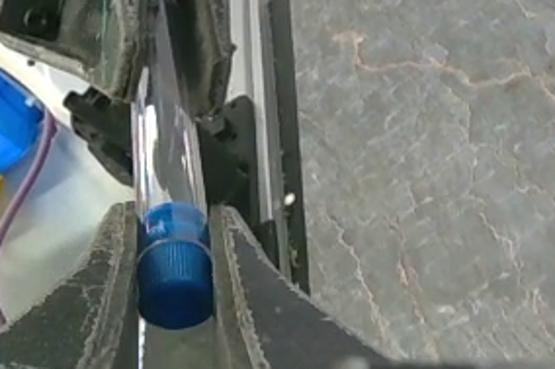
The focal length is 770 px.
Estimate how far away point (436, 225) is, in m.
0.455
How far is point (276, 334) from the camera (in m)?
0.084
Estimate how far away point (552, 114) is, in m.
0.449
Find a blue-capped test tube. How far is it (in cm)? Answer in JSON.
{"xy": [174, 262], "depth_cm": 12.0}
